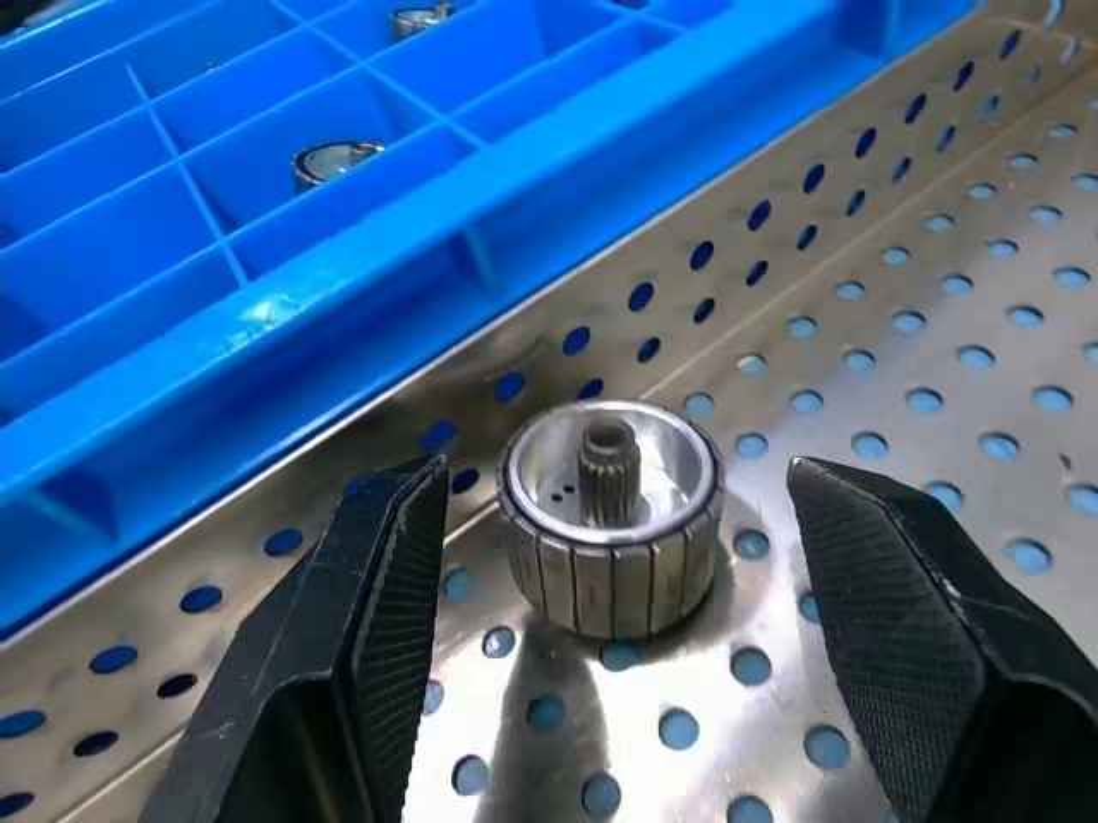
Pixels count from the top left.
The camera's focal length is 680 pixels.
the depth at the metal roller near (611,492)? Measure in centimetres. about 9.8 cm
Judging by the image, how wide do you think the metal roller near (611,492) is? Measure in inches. about 1.2 in
